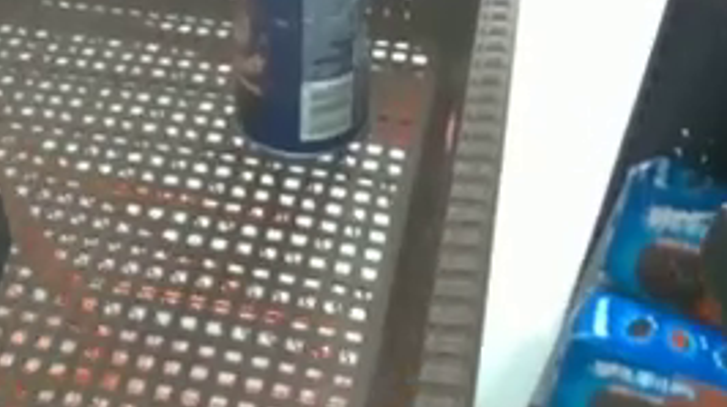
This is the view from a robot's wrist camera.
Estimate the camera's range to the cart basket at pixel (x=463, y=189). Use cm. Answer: It's 30.2 cm away.
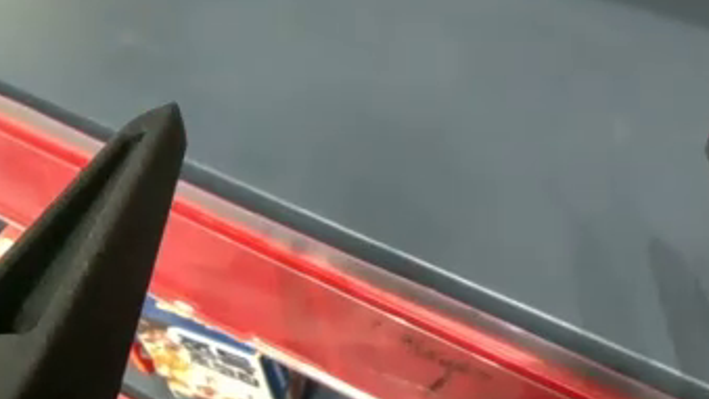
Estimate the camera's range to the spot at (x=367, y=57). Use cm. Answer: It's 24.3 cm away.
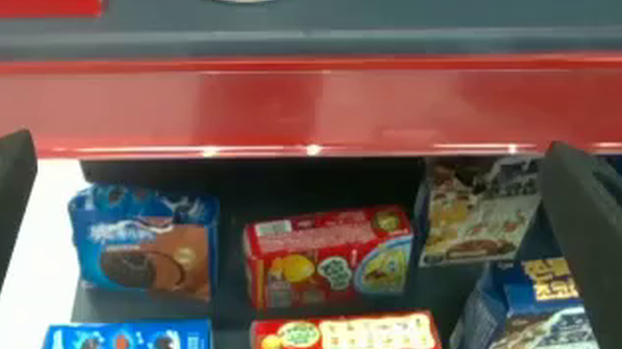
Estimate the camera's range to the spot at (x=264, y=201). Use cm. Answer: It's 59.9 cm away.
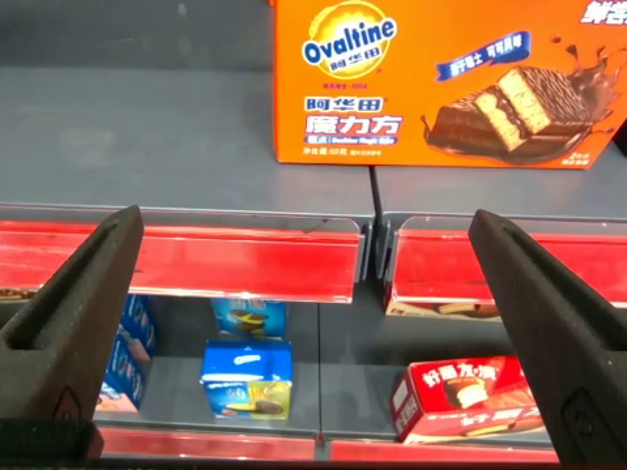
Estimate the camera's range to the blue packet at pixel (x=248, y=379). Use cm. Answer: It's 46.3 cm away.
